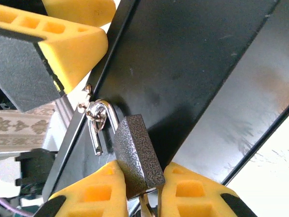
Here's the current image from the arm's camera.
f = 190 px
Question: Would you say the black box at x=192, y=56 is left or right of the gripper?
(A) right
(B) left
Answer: A

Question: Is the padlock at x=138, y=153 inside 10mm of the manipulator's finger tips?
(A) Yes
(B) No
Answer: B

